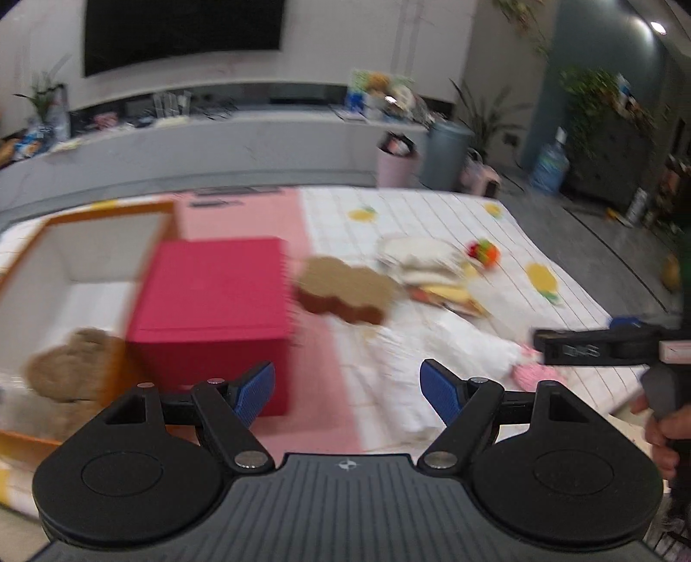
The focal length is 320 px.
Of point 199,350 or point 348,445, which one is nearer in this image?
point 199,350

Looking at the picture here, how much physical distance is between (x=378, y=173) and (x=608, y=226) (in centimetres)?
214.8

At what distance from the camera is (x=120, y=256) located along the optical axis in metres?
0.342

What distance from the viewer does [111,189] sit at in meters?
1.376

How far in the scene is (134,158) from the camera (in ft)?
4.478

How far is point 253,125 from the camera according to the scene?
146.7 cm

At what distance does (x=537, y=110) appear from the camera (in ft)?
6.424

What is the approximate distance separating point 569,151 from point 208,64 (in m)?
2.766

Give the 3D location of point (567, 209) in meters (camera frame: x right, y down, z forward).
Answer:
(1.707, -0.612, 2.056)

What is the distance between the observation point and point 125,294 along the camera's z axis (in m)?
0.348

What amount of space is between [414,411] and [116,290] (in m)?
0.390

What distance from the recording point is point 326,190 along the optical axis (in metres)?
0.625

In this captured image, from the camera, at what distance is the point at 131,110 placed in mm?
1377

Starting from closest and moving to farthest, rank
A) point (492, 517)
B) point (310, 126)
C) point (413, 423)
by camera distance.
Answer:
1. point (492, 517)
2. point (413, 423)
3. point (310, 126)

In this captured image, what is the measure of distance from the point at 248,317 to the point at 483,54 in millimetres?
2348

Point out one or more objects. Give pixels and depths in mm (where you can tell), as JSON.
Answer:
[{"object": "red box", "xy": [212, 302], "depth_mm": 212}, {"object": "tan knitted plush", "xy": [65, 363]}]

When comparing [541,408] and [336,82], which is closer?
[541,408]

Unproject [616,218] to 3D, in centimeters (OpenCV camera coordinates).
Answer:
(263.9, -68.2, 231.2)
